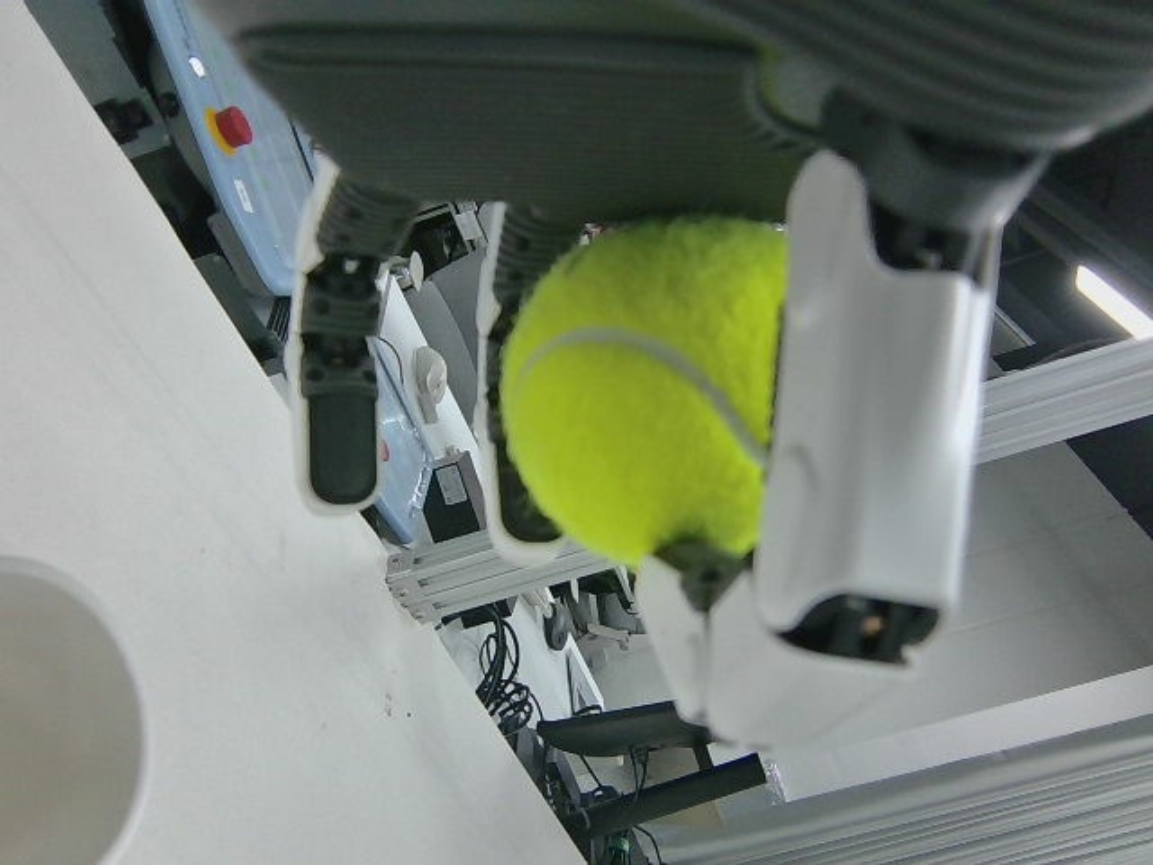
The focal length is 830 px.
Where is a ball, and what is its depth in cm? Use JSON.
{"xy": [658, 388], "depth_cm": 10.4}
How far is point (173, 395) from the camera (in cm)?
47.2
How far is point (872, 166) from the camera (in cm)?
6.8
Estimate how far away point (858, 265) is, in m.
0.071
